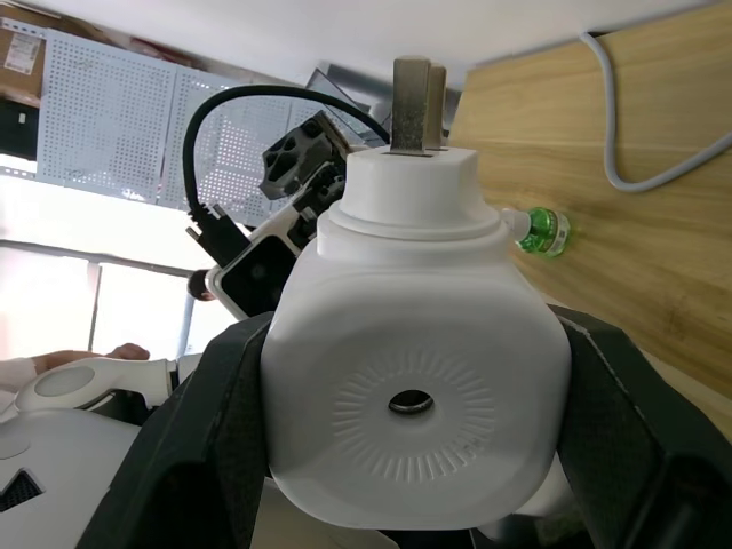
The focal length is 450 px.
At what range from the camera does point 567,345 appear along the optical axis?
7.8cm

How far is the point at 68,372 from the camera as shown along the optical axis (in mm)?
350

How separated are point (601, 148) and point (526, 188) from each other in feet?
0.351

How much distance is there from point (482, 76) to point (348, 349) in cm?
67.6

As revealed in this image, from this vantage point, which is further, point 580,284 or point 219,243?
point 580,284

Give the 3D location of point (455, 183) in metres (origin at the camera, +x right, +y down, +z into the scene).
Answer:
(0.015, -0.016, 0.075)

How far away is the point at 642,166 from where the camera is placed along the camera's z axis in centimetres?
35.6

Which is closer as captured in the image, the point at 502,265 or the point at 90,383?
the point at 502,265

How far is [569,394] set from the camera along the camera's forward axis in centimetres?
8.2

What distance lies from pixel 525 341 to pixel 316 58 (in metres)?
1.032

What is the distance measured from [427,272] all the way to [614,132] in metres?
0.400

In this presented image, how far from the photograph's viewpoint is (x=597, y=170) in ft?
1.320

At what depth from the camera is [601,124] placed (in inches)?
16.05

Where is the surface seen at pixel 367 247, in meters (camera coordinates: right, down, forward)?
(0.000, -0.005, 0.077)

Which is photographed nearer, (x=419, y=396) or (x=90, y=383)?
(x=419, y=396)

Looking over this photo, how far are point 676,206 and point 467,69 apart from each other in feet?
1.566

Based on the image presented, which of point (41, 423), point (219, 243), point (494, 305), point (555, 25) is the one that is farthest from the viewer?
point (555, 25)

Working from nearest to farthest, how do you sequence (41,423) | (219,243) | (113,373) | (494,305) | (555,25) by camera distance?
(494,305), (219,243), (41,423), (113,373), (555,25)

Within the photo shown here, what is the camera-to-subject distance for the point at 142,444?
60mm

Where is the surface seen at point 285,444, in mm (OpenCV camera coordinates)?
(-15, 31, 82)

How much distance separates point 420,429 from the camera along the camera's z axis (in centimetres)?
8.4

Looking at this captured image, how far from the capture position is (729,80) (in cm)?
30.1
